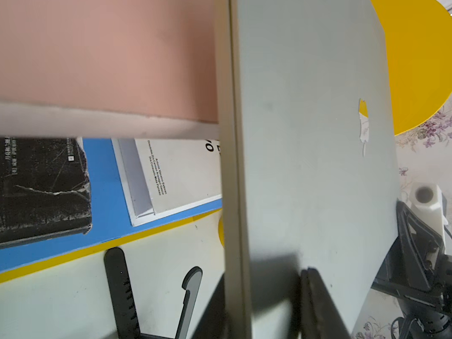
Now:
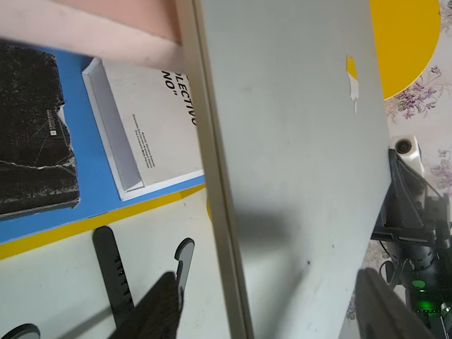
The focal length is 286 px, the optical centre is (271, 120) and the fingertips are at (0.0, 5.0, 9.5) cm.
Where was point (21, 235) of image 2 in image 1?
[34, 259]
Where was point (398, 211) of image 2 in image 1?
[404, 268]
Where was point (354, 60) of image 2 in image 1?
[366, 103]
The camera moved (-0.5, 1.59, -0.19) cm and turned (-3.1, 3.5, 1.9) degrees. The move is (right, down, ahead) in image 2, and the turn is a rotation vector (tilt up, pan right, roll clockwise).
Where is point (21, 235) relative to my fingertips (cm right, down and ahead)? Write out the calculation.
In image 1: (34, 259)
Lens distortion: small
With the camera's turn undone = (34, 259) rotated by (3.1, -3.5, -1.9) degrees = (14, 255)
Disparity in y = 255 − 235 = 20 px
Pixels from centre = 255 − 120 = 135 px
Depth = (focal length × move down − pixels from centre × move ahead) / disparity = (286 × 1.59 − 135 × (-0.19)) / 20 = (454.74 − (-25.65)) / 20 = 480.39 / 20 = 24.0 cm
Right of the camera ≈ -21.0 cm
Down from the camera ≈ 9.0 cm
Offset = (right, down, depth) − fingertips = (-21.0, 9.0, 24.0) − (0.0, 5.0, 9.5) = (-21.0, 4.0, 14.5) cm
Between the fingers? no
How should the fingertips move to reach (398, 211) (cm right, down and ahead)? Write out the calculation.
In image 1: (404, 268)
Lens distortion: small, but non-square pixels can throw off triangulation
Depth ≈ 32.0 cm
Right of the camera ≈ 14.2 cm
Down from the camera ≈ 9.5 cm
Offset = (right, down, depth) − fingertips = (14.2, 9.5, 32.0) − (0.0, 5.0, 9.5) = (14.2, 4.5, 22.5) cm
Between the fingers? no
